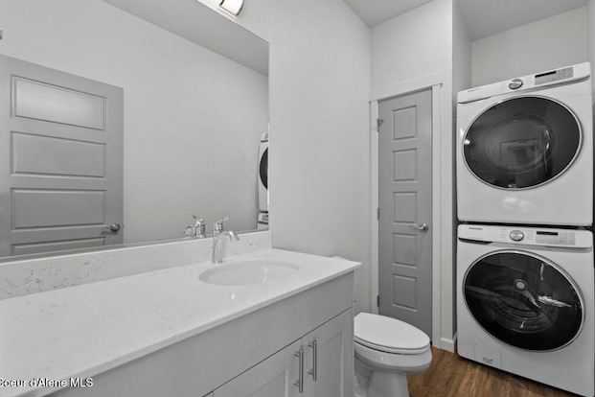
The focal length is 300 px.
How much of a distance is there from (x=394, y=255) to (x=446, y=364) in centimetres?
83

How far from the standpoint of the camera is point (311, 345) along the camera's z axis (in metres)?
1.09

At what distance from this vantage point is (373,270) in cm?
260

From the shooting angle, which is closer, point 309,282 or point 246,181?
point 309,282

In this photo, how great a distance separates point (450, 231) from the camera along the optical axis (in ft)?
7.17

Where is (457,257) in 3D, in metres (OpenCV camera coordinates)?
(1.11, 0.41, 2.05)

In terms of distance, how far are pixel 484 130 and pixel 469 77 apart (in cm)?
115

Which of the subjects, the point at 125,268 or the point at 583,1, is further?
the point at 583,1

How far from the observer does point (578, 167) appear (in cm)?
167

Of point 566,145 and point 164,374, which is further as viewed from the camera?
point 566,145

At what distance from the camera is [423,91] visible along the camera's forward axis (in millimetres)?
2323

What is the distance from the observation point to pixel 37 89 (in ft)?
3.06

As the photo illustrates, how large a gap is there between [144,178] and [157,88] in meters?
0.38

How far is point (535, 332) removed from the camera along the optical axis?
5.68 feet

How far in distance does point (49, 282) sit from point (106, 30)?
89 cm

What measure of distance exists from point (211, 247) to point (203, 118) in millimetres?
609

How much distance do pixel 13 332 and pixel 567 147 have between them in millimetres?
2491

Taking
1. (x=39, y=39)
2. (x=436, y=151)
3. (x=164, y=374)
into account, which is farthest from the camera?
(x=436, y=151)

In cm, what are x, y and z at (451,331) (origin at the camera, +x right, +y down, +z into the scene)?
(114, 98, 219)

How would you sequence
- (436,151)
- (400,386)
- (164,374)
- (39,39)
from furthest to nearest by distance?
(436,151) > (400,386) > (39,39) > (164,374)

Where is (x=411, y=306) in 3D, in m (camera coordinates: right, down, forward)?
(0.93, 0.87, 2.41)

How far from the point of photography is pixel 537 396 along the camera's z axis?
170 cm

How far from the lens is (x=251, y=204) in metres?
1.61
